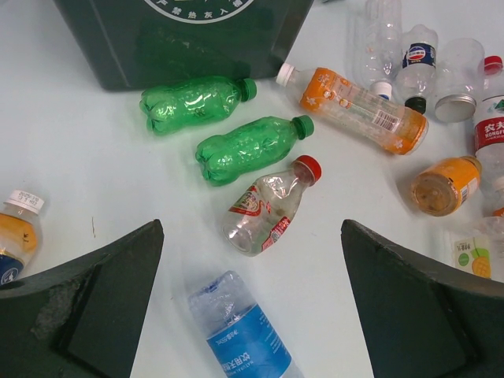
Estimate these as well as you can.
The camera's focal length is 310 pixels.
Suppose the red cap at (x=307, y=161) got nudged directly away from the small orange-filled bottle at (x=443, y=187). Would it move to the left or right in the image?
[a] left
[b] right
Answer:
a
Seen from the camera, does reaching the red cap at (x=307, y=161) from its right put the hand between the small orange-filled bottle at (x=443, y=187) and the red cap at (x=307, y=161)?
[a] yes
[b] no
Answer:
a
